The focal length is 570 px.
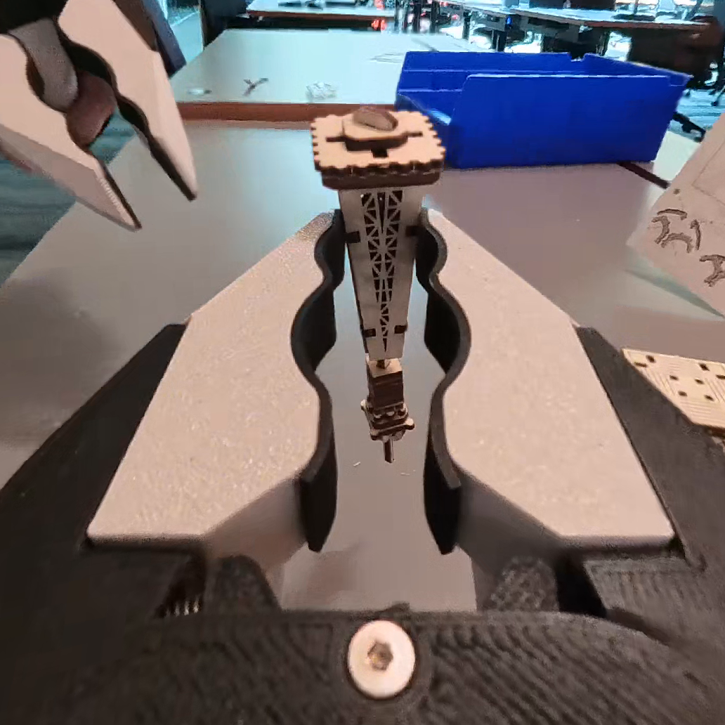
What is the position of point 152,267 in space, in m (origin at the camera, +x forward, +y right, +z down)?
(0.393, -0.146, -0.071)

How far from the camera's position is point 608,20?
284.0cm

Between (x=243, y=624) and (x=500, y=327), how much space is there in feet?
0.188

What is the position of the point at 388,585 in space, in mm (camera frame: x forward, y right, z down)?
(213, 9, 73)

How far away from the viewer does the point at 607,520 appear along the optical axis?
0.224 ft

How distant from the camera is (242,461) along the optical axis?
0.075 meters

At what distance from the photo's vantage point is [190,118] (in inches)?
29.42

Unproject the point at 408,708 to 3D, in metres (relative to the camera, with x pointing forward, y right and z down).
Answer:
(0.052, 0.004, 0.027)

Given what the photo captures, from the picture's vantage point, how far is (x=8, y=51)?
8.36 inches

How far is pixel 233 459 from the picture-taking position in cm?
7.5

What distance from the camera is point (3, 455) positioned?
25.4 centimetres

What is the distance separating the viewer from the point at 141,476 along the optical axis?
0.074 meters

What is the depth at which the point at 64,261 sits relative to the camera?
397mm
